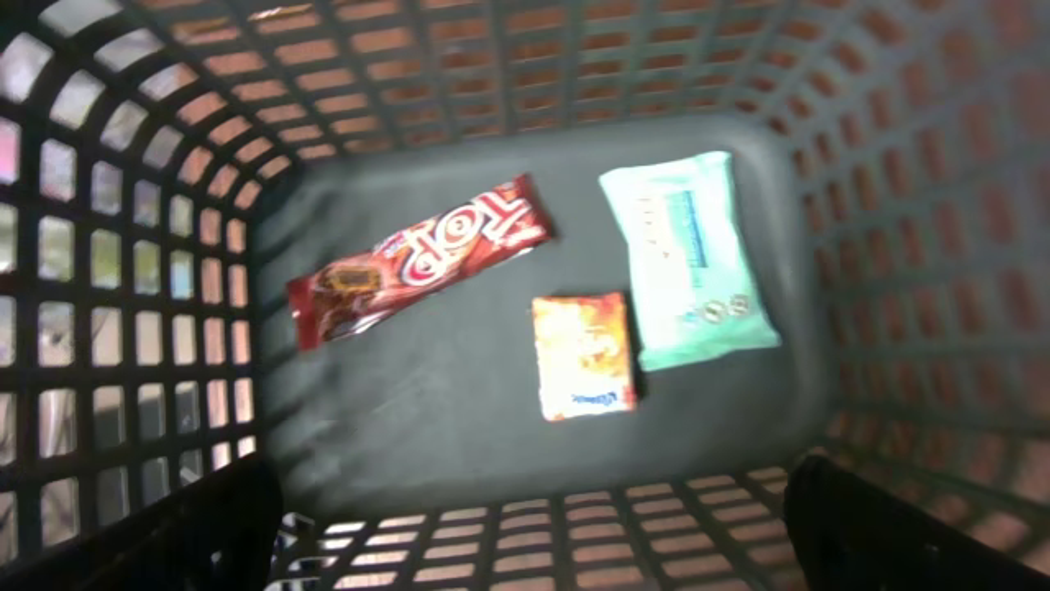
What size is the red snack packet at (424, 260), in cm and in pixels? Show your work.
Actual span ≈ 16.7 cm
Edges: (296, 320), (540, 208)
Apparent span = √((540 - 296)² + (320 - 208)²) = 268 px
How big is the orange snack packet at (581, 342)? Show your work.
Actual span ≈ 6.8 cm
Edges: (576, 298), (590, 414)
Apparent span = √((590 - 576)² + (414 - 298)²) = 117 px
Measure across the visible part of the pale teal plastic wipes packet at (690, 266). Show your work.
Actual span ≈ 12.7 cm
Edges: (668, 163), (711, 358)
Apparent span = √((711 - 668)² + (358 - 163)²) = 200 px
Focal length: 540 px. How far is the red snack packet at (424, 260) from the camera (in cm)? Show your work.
Distance = focal length × actual span / apparent span = 540 × 16.7 / 268 = 33.6 cm
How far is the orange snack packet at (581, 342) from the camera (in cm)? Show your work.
Distance = focal length × actual span / apparent span = 540 × 6.8 / 117 = 31.4 cm
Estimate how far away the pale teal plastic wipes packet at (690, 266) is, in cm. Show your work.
Distance = focal length × actual span / apparent span = 540 × 12.7 / 200 = 34.3 cm
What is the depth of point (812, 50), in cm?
27.9
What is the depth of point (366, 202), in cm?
35.8
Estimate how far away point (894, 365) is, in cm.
27.6
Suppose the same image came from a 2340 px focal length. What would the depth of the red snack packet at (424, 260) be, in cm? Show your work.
Distance = focal length × actual span / apparent span = 2340 × 16.7 / 268 = 145.8 cm
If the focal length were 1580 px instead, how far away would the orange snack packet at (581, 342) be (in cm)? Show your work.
Distance = focal length × actual span / apparent span = 1580 × 6.8 / 117 = 91.8 cm
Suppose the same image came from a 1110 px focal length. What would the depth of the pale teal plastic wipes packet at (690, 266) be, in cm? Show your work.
Distance = focal length × actual span / apparent span = 1110 × 12.7 / 200 = 70.5 cm
